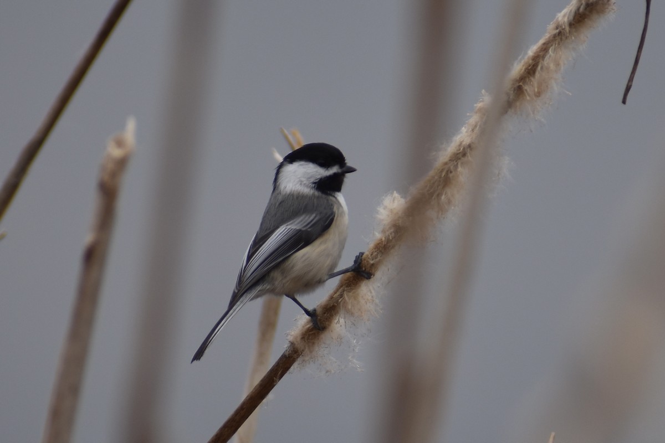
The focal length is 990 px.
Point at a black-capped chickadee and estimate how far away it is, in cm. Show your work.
Location: (295, 232)
Opposite edges: (193, 360), (337, 149)
Span in the image = √((337 - 193)² + (360 - 149)²) = 255 px
Real span ≈ 12.2 cm
Depth = focal length × real span / span in the image = 990 × 12.2 / 255 = 47.4 cm
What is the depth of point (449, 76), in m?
0.22
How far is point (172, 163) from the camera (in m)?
0.23
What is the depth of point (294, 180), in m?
0.50
